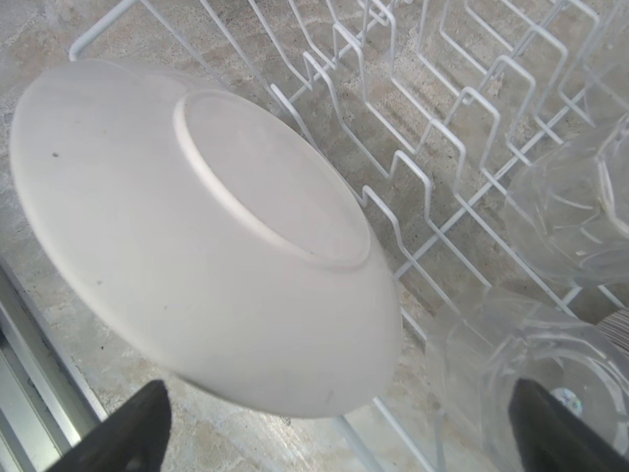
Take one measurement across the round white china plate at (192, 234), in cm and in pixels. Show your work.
True size: about 16.9 cm
Edge pixels: (23, 93), (392, 374)
Size in the image = sqrt((392 - 23)^2 + (374 - 93)^2) = 464 px
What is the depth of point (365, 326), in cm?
14.6
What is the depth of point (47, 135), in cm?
10.8
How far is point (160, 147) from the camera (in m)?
0.12
